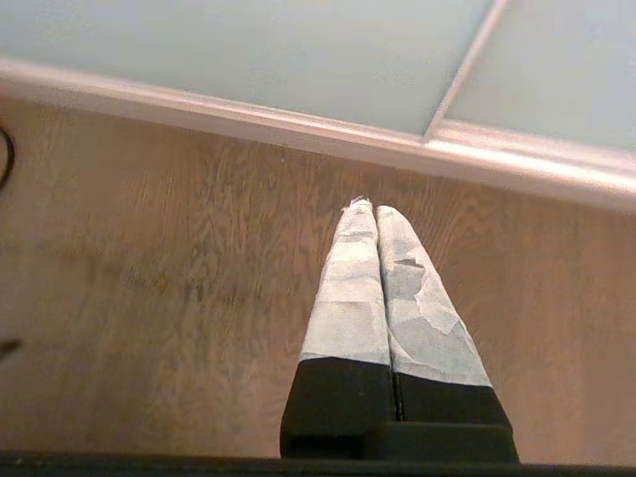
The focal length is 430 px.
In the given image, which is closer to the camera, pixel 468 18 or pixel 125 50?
pixel 468 18

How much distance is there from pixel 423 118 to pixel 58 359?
69.1 centimetres

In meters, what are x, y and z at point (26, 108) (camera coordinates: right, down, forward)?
(-0.530, -0.237, 0.789)

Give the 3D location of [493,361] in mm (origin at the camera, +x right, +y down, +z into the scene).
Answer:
(299, 208, 709)

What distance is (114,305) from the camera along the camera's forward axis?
703mm

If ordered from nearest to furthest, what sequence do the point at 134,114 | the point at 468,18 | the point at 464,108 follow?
the point at 468,18 < the point at 464,108 < the point at 134,114

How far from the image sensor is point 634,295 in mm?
766

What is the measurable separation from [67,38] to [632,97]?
0.804 m

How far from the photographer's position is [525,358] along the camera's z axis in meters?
0.719

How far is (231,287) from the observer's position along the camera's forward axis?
724 millimetres

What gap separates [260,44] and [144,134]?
32.3 centimetres

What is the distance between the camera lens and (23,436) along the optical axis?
2.101 ft

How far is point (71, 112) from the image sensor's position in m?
0.793

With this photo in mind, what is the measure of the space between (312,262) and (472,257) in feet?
0.959

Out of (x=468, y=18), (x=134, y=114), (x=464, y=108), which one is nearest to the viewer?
(x=468, y=18)

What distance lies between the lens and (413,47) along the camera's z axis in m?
0.550

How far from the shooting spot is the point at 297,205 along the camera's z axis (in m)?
0.774

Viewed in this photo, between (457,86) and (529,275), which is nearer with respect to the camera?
(457,86)

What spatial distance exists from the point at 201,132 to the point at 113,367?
1.409 ft

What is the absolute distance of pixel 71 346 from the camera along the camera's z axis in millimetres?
681

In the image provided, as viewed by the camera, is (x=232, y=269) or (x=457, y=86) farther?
(x=232, y=269)

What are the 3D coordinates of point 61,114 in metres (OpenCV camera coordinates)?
(-0.467, -0.225, 0.790)

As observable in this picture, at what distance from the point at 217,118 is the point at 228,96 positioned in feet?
0.179
